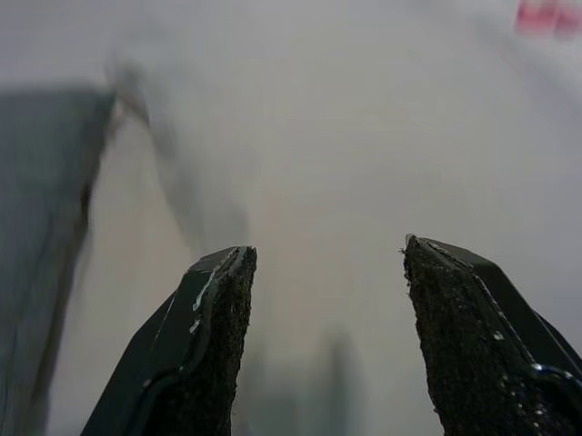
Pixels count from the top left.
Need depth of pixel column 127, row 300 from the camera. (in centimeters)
around 37.5 centimeters

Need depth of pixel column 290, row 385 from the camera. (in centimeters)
around 22.9 centimeters

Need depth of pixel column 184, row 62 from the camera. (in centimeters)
around 34.6 centimeters

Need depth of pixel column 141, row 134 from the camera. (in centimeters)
around 48.3 centimeters

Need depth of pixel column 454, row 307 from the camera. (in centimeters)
around 7.7 centimeters

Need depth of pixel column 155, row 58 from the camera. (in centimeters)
around 39.2 centimeters

